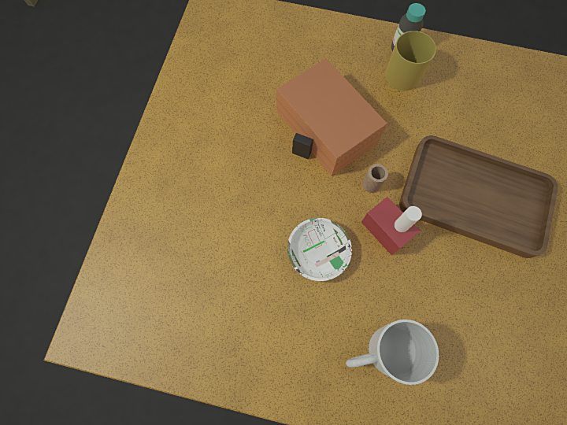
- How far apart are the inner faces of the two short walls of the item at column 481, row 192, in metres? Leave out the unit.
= 0.23
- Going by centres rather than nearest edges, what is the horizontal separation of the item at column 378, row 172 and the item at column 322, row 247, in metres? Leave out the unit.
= 0.16
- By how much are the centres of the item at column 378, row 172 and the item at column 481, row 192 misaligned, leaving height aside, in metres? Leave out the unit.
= 0.18
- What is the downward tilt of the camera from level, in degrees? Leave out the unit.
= 72
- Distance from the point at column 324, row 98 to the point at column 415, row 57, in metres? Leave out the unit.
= 0.23
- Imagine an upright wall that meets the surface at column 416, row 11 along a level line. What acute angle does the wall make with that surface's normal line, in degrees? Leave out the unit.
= 1
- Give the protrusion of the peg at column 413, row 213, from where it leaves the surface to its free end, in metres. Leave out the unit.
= 0.06
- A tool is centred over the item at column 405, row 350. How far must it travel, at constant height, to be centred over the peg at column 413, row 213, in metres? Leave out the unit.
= 0.19
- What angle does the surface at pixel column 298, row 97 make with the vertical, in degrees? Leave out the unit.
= 90
